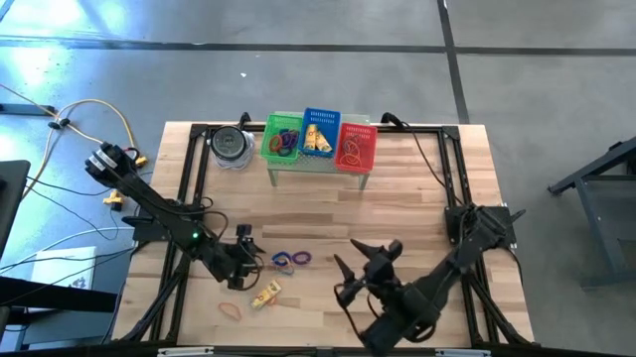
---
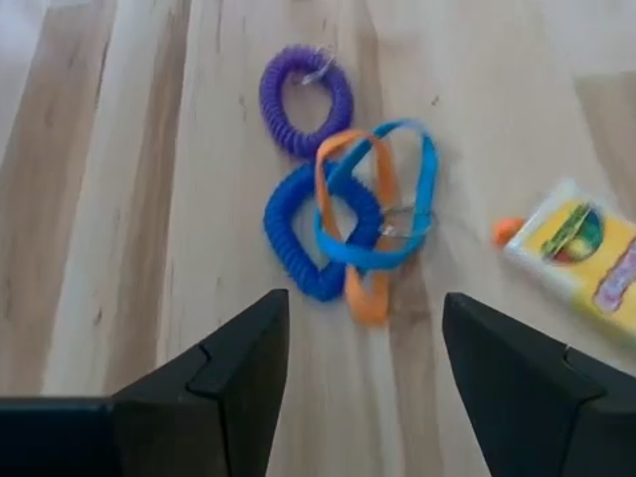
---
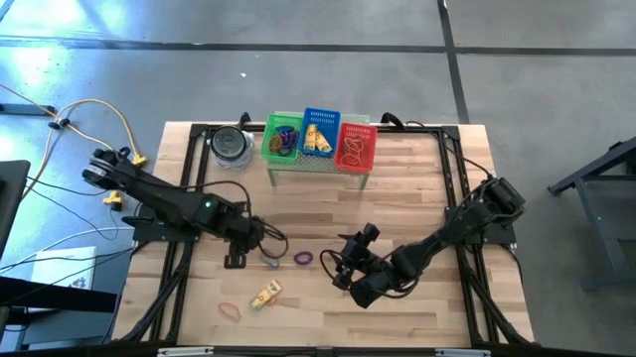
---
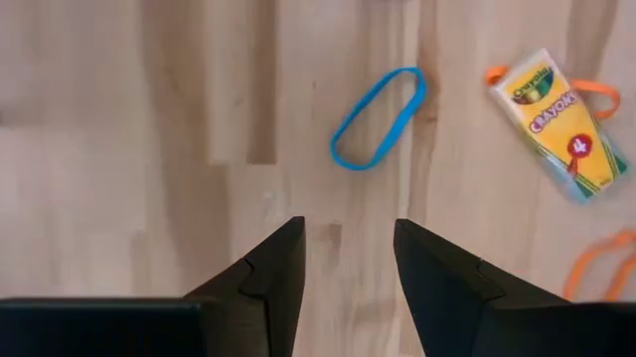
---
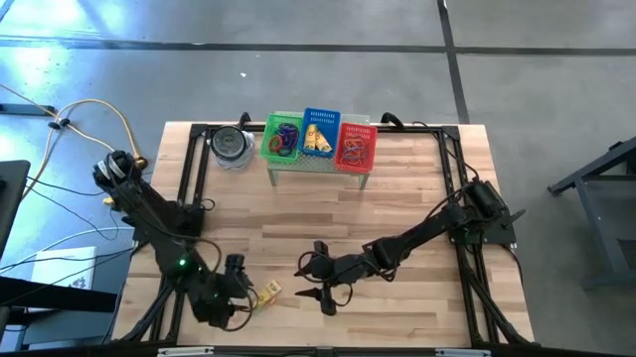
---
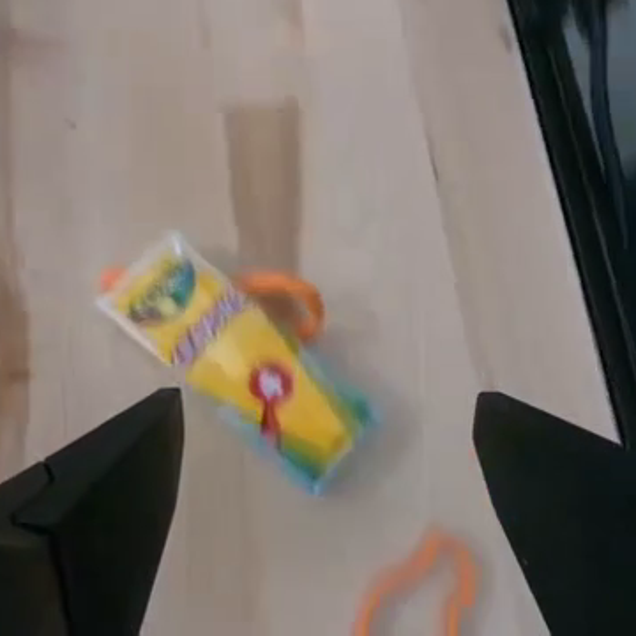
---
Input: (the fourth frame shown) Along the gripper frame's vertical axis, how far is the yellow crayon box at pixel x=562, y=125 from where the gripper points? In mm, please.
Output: 21 up
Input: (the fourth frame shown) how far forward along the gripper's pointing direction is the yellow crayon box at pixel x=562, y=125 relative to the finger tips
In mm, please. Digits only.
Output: 97
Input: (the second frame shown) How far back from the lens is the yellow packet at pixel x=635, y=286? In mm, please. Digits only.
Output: 139
